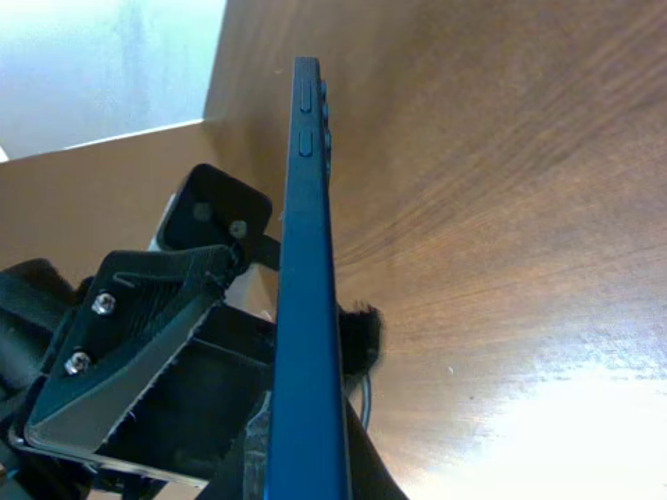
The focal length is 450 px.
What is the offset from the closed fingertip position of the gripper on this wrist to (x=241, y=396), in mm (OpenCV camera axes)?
(-32, 24, 83)

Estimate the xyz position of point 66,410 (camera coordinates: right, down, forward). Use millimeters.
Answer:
(-76, 46, 124)

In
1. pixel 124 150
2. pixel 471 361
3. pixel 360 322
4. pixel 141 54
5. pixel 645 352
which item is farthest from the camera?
pixel 124 150

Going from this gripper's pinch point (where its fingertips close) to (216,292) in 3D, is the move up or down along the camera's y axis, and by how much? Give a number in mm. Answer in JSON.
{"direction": "up", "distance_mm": 24}

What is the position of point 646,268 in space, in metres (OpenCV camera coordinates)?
(0.166, 0.010, 0.245)

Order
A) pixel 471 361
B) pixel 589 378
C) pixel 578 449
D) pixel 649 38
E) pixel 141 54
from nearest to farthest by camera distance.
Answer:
pixel 649 38, pixel 589 378, pixel 578 449, pixel 471 361, pixel 141 54

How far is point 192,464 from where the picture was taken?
0.525 feet

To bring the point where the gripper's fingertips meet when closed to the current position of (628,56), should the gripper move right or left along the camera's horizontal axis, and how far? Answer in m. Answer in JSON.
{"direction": "right", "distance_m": 0.148}

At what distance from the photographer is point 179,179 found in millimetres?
864

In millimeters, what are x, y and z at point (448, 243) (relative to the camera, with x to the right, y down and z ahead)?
(94, -5, 375)

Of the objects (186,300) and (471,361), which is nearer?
(186,300)

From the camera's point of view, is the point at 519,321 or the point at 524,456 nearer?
the point at 519,321

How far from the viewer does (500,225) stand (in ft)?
1.056

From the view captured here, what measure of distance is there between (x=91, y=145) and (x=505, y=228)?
31.07 inches

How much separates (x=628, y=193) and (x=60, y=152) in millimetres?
880

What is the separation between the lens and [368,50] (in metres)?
0.392

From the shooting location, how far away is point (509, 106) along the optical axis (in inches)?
11.33

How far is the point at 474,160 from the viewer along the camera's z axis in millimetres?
325

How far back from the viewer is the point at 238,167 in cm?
79.7

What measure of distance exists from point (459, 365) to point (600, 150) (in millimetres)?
228

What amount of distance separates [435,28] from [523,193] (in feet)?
0.435

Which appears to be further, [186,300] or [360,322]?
[360,322]

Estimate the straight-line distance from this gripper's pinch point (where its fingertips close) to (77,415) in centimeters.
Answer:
7.6

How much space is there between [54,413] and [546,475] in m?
0.358

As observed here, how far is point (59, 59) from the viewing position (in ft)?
1.982

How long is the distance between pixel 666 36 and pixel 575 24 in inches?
1.76

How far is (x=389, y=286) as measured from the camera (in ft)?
1.547
